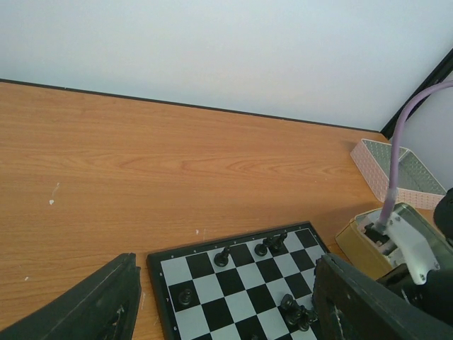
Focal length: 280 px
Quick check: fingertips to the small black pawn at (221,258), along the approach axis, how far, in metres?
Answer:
Still 0.213 m.
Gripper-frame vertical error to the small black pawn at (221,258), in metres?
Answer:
Shift 0.189 m down.
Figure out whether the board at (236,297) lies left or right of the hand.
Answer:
From what I can see, right.
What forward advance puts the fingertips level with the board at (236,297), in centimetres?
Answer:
17.6 cm more.
